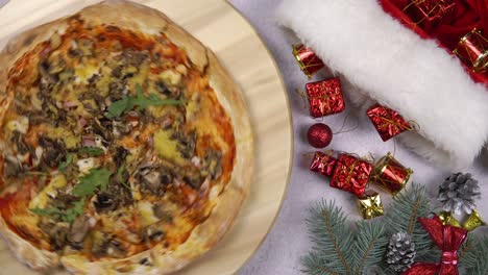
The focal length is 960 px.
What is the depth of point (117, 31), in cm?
94.7
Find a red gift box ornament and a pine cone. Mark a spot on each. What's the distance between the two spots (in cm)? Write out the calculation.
Red gift box ornament: at (387, 122), depth ≈ 109.1 cm
Pine cone: at (459, 193), depth ≈ 110.1 cm
Offset across the image ≈ 11.7 cm
Depth offset = 110.1 − 109.1 = 1.0 cm
Total distance = √(offset across the image² + depth offset²) = √(11.7² + 1.0²) = 11.7 cm
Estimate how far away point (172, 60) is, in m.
0.945
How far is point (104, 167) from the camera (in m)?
0.908
